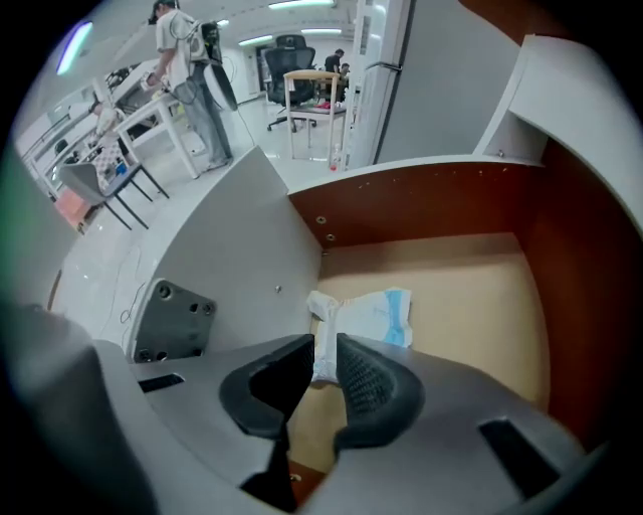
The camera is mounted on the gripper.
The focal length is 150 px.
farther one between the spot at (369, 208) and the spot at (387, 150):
The spot at (387, 150).
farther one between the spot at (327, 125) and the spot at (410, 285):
The spot at (327, 125).
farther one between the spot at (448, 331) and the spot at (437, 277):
The spot at (437, 277).
